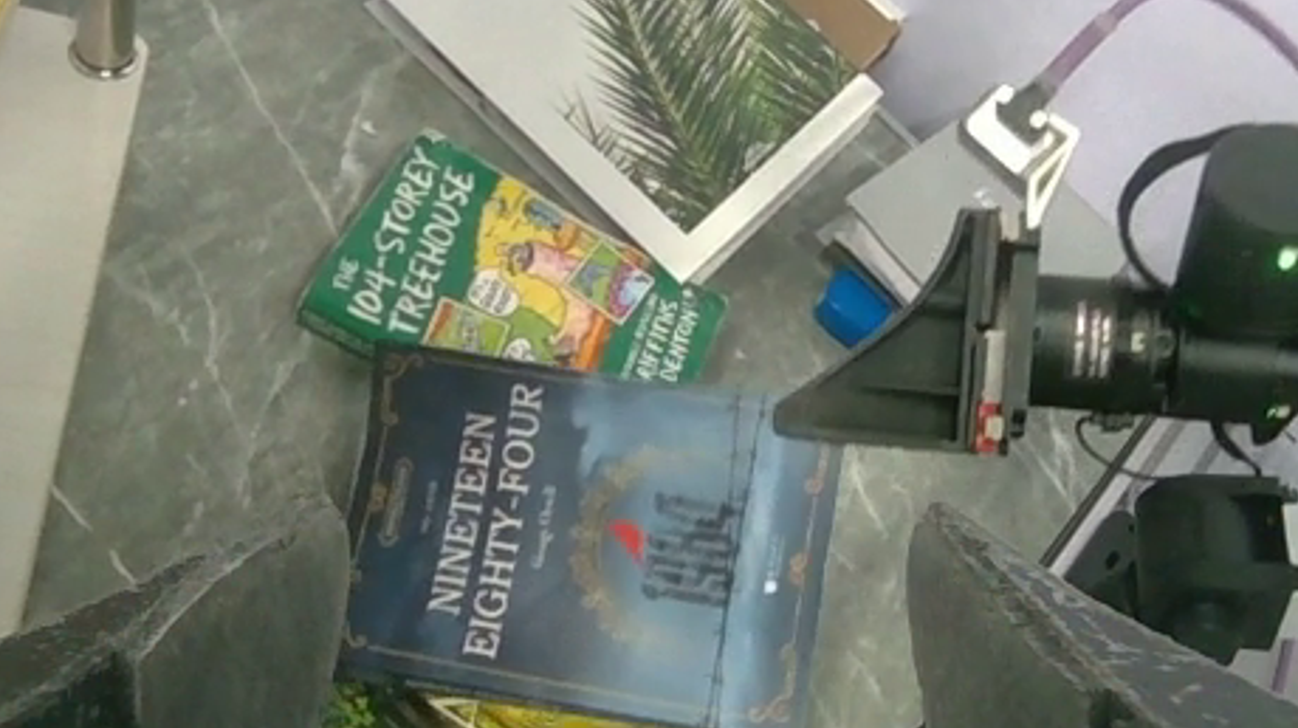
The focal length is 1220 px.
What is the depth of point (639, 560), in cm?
54.3
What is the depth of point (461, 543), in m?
0.54
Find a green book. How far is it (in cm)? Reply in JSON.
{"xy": [464, 269], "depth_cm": 63.9}
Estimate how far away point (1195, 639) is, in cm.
58.9
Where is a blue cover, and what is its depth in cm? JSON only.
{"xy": [591, 517], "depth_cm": 54.7}
